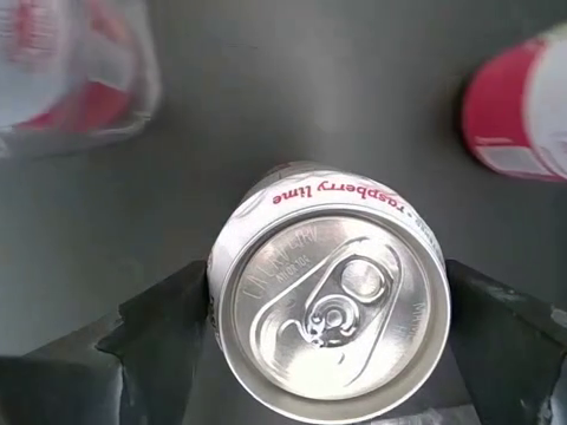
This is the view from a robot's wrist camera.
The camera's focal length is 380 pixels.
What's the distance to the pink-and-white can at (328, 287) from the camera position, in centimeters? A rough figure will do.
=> 9 centimeters.
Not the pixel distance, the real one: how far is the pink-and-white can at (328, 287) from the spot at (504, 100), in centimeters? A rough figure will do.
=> 13 centimeters.
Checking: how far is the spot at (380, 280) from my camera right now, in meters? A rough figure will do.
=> 0.09 meters.
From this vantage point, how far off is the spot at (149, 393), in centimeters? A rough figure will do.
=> 7 centimeters.
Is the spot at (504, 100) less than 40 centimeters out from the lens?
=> Yes.
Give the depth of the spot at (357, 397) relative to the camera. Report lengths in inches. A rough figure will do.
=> 4 inches.
